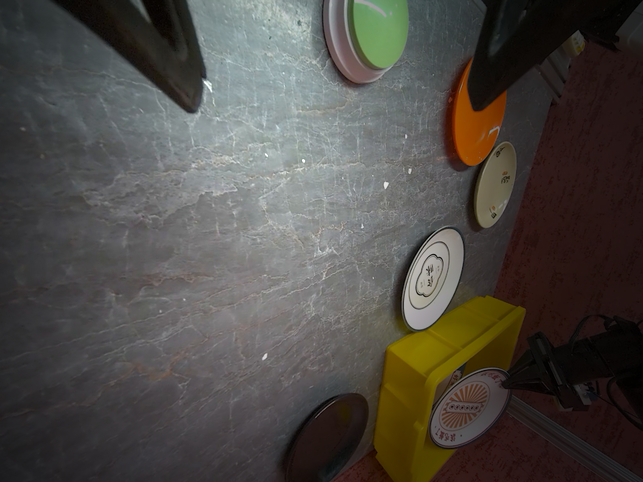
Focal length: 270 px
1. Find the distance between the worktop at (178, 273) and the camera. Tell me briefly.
I'd say 0.230 m.
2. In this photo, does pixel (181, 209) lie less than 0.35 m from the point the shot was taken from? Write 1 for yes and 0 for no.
1
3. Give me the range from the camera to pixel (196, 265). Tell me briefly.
Estimated at 0.237 m.
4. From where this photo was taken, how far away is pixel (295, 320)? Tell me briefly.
Approximately 0.316 m.
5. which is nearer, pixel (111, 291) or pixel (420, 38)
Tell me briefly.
That's pixel (111, 291).
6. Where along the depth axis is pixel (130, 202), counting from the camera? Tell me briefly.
Its depth is about 0.201 m.
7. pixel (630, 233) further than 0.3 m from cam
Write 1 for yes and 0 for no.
1
